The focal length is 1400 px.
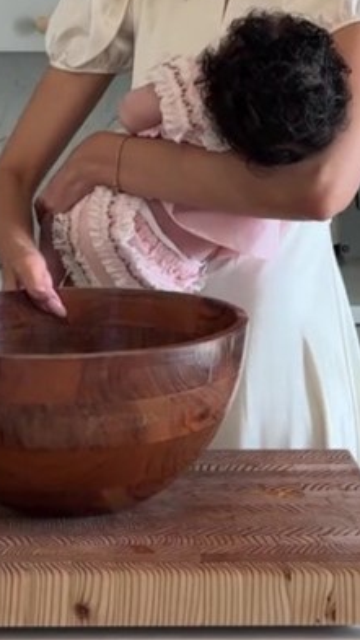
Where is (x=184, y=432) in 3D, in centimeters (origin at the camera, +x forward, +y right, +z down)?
(87, 0, 7)

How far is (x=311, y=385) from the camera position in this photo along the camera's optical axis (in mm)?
1437

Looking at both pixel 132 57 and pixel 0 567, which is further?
pixel 132 57

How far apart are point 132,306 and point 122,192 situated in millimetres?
211

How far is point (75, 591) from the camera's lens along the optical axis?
2.72 feet

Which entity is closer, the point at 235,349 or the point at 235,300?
the point at 235,349

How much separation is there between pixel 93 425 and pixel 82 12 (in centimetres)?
70

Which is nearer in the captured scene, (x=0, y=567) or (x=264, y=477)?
(x=0, y=567)

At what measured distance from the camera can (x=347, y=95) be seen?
39.6 inches

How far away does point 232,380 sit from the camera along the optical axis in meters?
0.91

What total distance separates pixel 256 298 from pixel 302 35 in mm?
492

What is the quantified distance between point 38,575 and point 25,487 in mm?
68

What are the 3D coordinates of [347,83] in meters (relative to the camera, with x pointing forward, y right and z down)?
(1.03, 0.12, -0.17)

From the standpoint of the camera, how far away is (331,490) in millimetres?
995

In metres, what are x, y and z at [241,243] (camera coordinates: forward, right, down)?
(1.26, 0.06, -0.07)

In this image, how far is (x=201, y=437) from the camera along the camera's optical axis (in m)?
0.89

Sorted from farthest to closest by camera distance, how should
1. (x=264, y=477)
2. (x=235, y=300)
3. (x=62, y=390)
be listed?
(x=235, y=300) → (x=264, y=477) → (x=62, y=390)

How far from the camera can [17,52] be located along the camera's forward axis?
2528 mm

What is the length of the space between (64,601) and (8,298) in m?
0.28

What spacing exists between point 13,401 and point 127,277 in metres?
0.42

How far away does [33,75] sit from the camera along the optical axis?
262 centimetres

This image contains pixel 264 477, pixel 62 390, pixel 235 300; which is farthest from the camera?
pixel 235 300

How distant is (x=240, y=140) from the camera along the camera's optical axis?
100 cm
